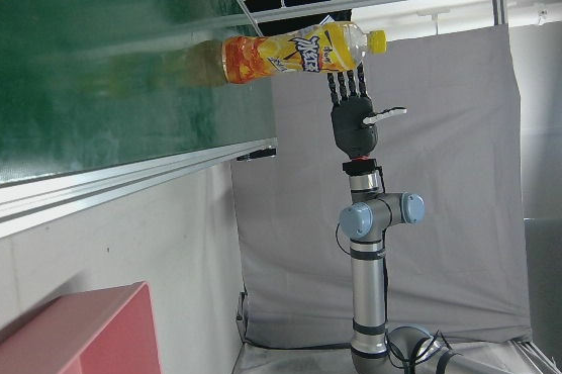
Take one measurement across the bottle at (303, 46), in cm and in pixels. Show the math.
Actual size ≈ 5.7 cm
Endpoints: (301, 30), (306, 71)
Size in pixels = √((306 - 301)² + (71 - 30)²) = 41 px
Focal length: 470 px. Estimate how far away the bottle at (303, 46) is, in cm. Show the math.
Depth = focal length × actual size / size in pixels = 470 × 5.7 / 41 = 65.3 cm
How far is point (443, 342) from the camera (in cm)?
118.5
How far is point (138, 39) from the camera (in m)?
0.32
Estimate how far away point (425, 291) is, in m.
1.53
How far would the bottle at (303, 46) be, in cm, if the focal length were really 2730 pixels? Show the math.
Depth = focal length × actual size / size in pixels = 2730 × 5.7 / 41 = 379.5 cm
